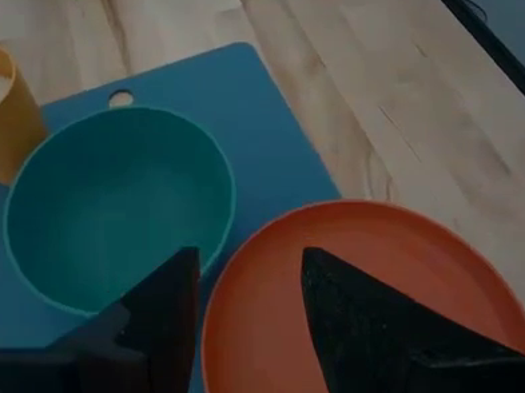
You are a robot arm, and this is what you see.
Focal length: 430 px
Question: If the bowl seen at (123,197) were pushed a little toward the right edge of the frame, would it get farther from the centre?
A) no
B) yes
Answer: A)

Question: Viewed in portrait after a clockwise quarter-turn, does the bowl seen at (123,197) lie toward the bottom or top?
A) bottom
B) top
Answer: B)

